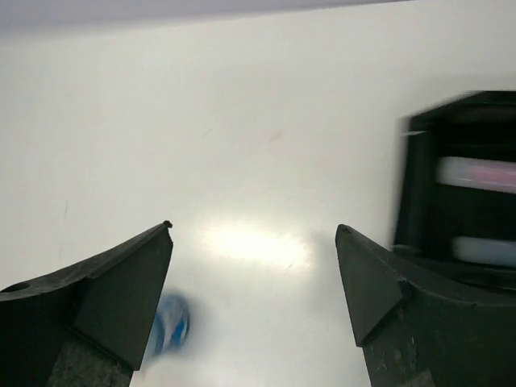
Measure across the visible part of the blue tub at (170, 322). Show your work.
Actual size ≈ 5.9 cm
Opposite edges: (163, 353), (180, 294)
Apparent size = sqrt((180 - 163)^2 + (353 - 294)^2) = 61 px
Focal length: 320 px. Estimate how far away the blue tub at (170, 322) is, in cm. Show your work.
Distance from the camera = focal length * actual size / apparent size = 320 * 5.9 / 61 = 31.0 cm
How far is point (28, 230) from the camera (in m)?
0.43
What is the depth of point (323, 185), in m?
0.30
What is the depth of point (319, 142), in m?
0.31
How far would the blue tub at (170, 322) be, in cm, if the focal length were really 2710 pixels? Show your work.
Distance from the camera = focal length * actual size / apparent size = 2710 * 5.9 / 61 = 262.1 cm
